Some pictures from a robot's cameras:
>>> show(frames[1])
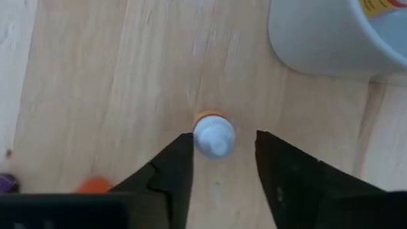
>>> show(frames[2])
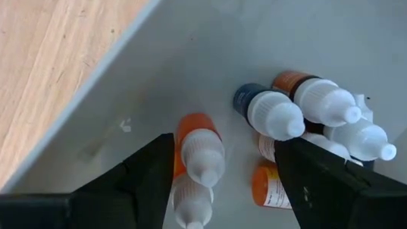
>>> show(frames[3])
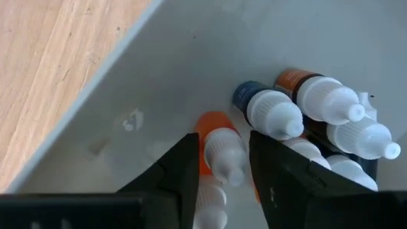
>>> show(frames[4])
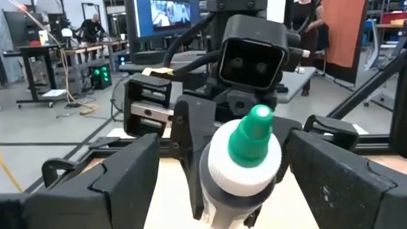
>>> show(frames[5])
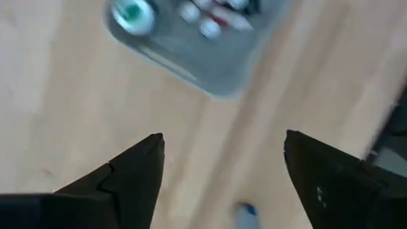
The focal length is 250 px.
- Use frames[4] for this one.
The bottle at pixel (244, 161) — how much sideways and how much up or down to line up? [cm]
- right 0.8 centimetres, down 0.3 centimetres
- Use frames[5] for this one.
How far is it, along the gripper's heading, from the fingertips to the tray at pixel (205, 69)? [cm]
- 19.1 centimetres
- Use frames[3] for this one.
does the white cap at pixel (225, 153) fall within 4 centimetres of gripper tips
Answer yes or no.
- yes
